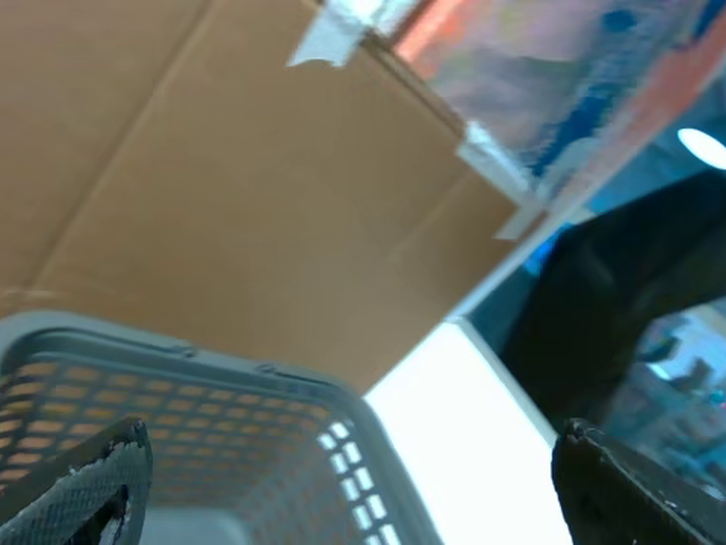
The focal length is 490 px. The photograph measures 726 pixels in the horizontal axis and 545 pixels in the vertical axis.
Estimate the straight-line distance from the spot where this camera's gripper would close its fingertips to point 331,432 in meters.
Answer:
0.54

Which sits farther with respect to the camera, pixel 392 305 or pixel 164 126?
pixel 392 305

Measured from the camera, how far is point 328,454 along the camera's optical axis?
0.61 metres

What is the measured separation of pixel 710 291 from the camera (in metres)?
0.68

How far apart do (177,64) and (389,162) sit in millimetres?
260

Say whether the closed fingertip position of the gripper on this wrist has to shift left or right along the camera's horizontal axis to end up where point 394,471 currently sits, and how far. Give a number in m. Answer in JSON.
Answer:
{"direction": "right", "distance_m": 0.038}

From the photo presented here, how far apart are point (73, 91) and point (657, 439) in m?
0.78

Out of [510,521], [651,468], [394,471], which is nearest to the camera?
[651,468]

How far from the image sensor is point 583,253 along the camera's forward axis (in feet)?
2.65

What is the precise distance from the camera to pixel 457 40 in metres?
0.53

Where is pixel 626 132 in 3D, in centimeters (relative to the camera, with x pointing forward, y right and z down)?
(75.4, 40.1, -21.3)

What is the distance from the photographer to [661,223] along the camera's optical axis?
747mm

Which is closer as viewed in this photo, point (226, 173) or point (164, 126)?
point (164, 126)

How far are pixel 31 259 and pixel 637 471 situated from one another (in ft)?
1.77

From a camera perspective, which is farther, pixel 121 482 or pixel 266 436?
pixel 266 436

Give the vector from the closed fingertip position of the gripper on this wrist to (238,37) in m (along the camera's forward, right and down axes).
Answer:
(0.327, -0.105, -0.238)

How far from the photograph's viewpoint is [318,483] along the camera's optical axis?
1.994ft

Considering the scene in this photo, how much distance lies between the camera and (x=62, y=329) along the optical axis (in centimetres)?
38.0

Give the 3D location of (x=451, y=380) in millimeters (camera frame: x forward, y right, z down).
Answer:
(844, 150, 185)

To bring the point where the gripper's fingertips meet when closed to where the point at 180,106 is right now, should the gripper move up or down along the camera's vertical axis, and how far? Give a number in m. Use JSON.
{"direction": "up", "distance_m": 0.184}

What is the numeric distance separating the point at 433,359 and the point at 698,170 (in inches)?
19.86

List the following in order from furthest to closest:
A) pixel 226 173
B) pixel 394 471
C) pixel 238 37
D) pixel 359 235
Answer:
pixel 359 235 > pixel 394 471 > pixel 226 173 > pixel 238 37

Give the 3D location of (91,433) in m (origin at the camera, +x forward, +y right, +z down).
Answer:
(0.456, -0.258, 0.153)

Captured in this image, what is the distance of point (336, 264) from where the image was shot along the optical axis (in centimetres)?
66.1

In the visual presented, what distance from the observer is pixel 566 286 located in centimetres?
80.6

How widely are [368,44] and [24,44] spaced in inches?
11.46

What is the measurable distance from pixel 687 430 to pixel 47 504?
0.76 meters
